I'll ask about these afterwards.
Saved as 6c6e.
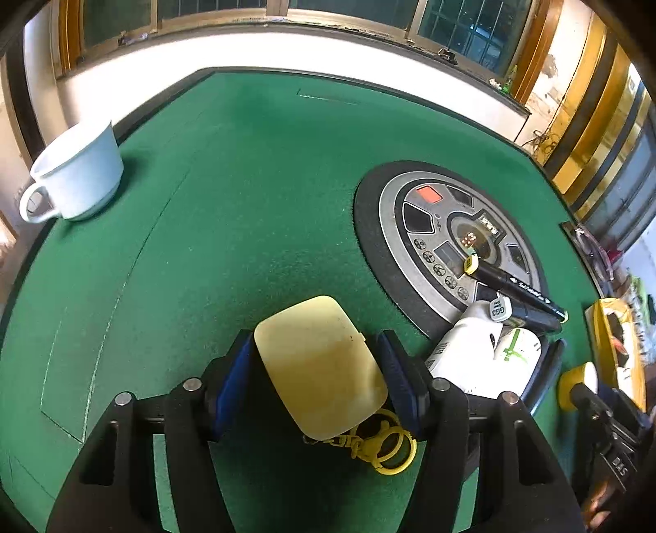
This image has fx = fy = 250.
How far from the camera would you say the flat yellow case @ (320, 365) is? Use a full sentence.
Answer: From the lens, the flat yellow case @ (320, 365) is about 0.101 m away.
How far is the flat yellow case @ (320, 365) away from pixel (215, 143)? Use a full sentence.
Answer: The estimated distance from pixel (215, 143) to the flat yellow case @ (320, 365) is 0.223 m.
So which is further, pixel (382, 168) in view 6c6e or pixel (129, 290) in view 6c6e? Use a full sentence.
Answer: Of pixel (382, 168) in view 6c6e and pixel (129, 290) in view 6c6e, the camera is farther from pixel (382, 168) in view 6c6e.
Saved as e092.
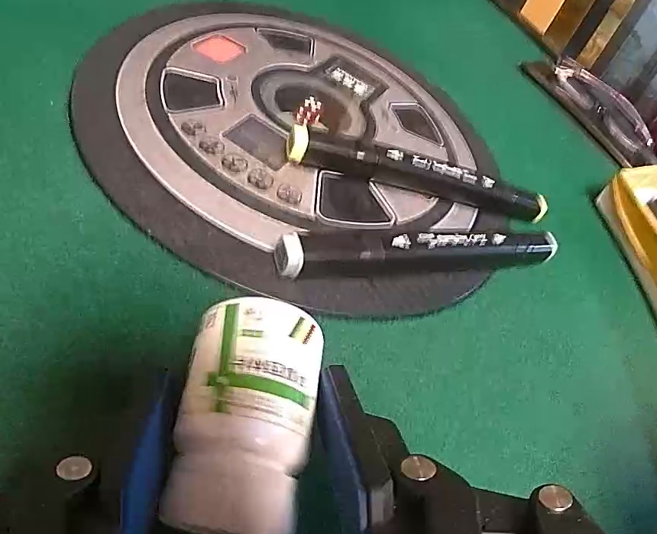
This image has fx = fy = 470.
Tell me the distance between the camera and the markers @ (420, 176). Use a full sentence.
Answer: The scene depth at the markers @ (420, 176) is 0.201 m.
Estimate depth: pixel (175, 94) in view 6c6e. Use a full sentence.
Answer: The distance from the camera to pixel (175, 94) in view 6c6e is 0.286 m.
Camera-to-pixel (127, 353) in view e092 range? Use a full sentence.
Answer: The scene depth at pixel (127, 353) in view e092 is 0.121 m.
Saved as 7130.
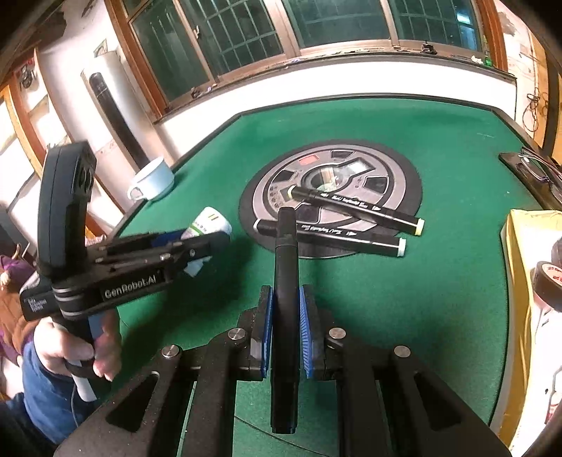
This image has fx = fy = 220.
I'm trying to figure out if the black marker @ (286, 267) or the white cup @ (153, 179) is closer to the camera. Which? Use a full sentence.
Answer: Comparing the black marker @ (286, 267) and the white cup @ (153, 179), the smaller distance from the camera belongs to the black marker.
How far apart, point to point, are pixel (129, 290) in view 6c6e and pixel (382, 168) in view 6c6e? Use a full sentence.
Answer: Pixel (129, 290) in view 6c6e and pixel (382, 168) in view 6c6e are 0.232 m apart.
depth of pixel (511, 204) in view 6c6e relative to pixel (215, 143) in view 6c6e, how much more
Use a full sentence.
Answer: How much farther pixel (511, 204) in view 6c6e is than pixel (215, 143) in view 6c6e from the camera: 0.043 m.
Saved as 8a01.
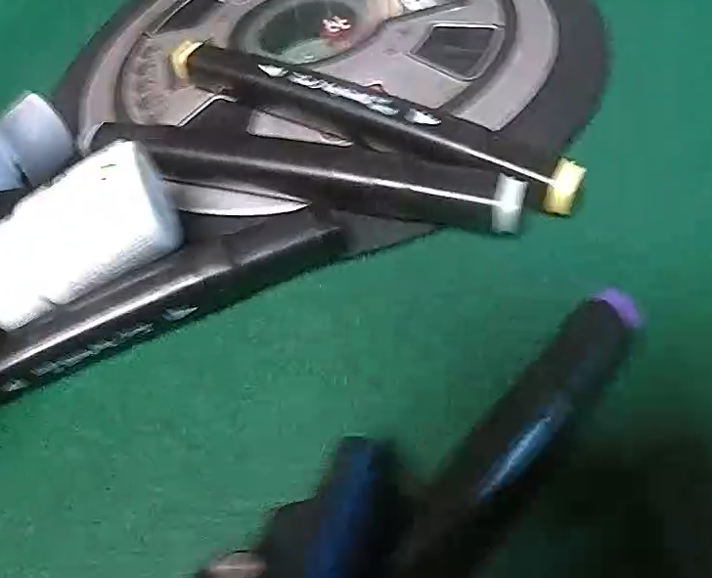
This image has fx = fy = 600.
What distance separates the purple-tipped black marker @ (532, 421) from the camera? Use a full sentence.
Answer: The photo places the purple-tipped black marker @ (532, 421) at a depth of 0.121 m.
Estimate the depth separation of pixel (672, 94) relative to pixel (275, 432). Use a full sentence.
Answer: The difference in camera distance, pixel (672, 94) minus pixel (275, 432), is 0.045 m.
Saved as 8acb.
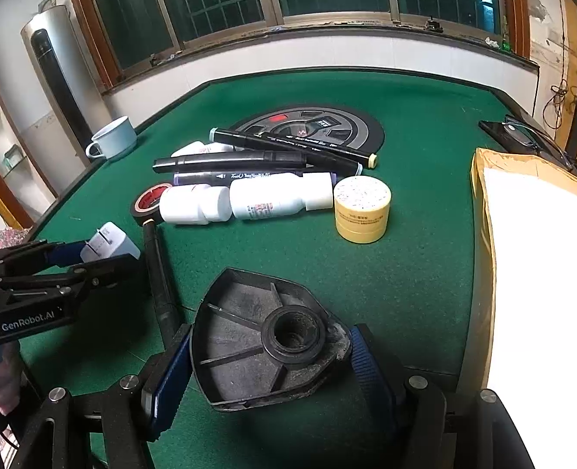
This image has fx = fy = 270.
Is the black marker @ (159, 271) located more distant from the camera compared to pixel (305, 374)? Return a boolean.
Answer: true
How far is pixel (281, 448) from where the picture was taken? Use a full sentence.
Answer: Judging by eye, pixel (281, 448) is 0.098 m from the camera.
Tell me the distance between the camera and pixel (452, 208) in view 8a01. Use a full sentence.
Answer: The range from the camera to pixel (452, 208) in view 8a01 is 0.151 m.
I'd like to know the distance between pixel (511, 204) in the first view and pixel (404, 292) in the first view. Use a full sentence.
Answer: In the real scene, pixel (511, 204) in the first view and pixel (404, 292) in the first view are separated by 0.256 m, point to point.
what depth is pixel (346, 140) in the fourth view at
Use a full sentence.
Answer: In camera coordinates, pixel (346, 140) in the fourth view has a depth of 0.179 m.
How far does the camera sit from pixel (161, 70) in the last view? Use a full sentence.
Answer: The scene depth at pixel (161, 70) in the last view is 1.279 m.
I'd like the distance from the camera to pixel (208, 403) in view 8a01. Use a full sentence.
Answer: Pixel (208, 403) in view 8a01 sits 0.142 m from the camera.
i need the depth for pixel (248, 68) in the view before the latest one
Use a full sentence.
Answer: In camera coordinates, pixel (248, 68) in the view before the latest one has a depth of 0.188 m.
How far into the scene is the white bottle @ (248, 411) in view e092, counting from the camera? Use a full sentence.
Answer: The distance between the lens and the white bottle @ (248, 411) in view e092 is 0.092 m.
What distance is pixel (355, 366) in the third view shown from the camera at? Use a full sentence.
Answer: The photo places pixel (355, 366) in the third view shown at a depth of 0.060 m.
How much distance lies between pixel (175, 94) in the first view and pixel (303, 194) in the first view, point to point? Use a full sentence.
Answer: The distance from pixel (175, 94) in the first view to pixel (303, 194) in the first view is 0.328 m.
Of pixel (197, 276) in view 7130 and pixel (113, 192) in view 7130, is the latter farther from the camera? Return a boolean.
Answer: true
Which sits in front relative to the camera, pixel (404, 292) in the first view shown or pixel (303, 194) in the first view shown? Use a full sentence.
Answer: Comparing pixel (404, 292) in the first view shown and pixel (303, 194) in the first view shown, the smaller distance from the camera belongs to pixel (404, 292) in the first view shown.
